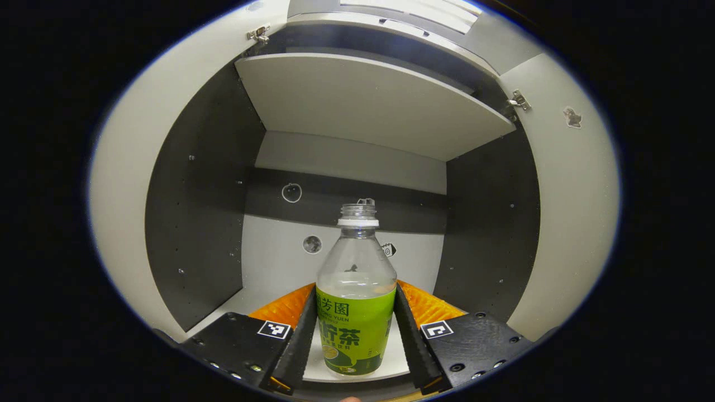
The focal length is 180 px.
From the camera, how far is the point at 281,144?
34.9 cm

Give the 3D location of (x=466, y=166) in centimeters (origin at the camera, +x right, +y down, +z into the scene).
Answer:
(26.0, -10.1, 35.8)

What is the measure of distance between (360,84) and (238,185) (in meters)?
0.289

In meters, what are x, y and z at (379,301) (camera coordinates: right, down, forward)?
(0.015, 0.076, 0.104)

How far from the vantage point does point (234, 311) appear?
21.0cm

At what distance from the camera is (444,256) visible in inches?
15.60

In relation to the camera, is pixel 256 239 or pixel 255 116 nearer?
pixel 255 116

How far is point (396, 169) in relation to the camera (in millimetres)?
396

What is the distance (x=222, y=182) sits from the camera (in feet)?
0.727

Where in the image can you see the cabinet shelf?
(372, 104)

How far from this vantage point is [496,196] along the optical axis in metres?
0.263

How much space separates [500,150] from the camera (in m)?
0.249

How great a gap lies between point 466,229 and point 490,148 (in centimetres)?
20.9

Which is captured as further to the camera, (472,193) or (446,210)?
(446,210)

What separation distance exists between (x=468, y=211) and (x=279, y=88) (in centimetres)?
45.7

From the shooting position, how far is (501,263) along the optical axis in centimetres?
22.1

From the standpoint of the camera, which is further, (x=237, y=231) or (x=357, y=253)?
(x=237, y=231)

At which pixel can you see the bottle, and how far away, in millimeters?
(356, 296), 102 millimeters

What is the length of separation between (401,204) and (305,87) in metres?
0.327
